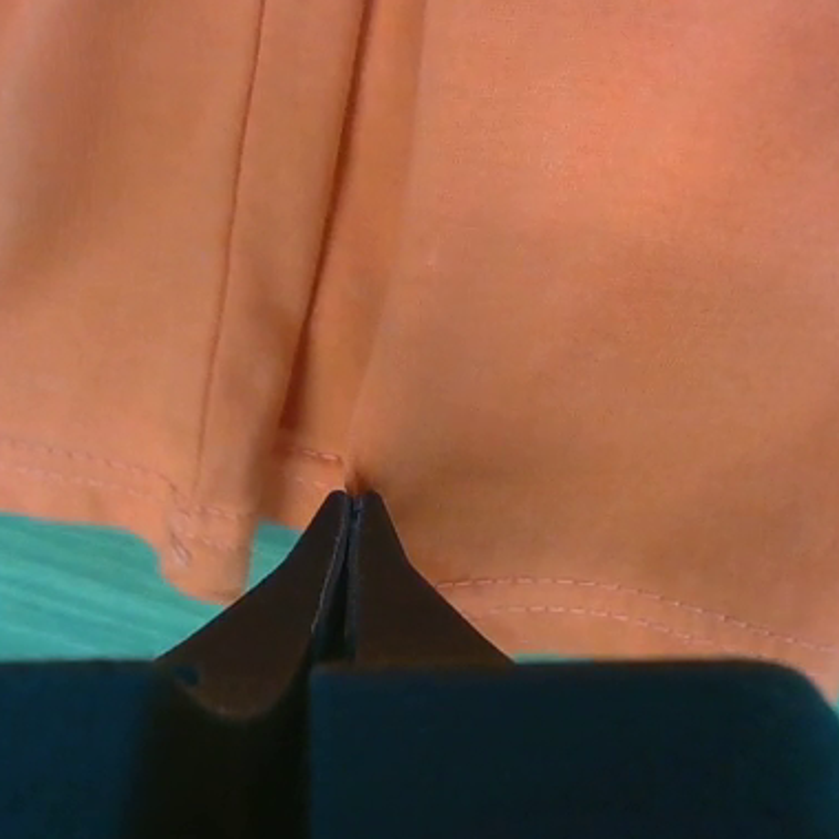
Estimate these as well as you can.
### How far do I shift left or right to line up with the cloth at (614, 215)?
right 3.9 cm

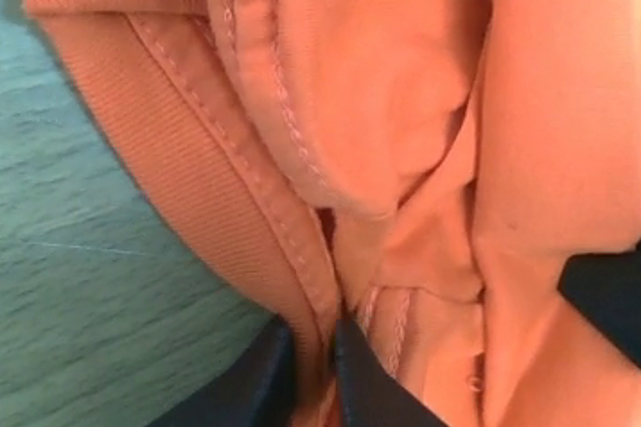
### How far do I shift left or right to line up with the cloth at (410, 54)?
right 2.0 cm

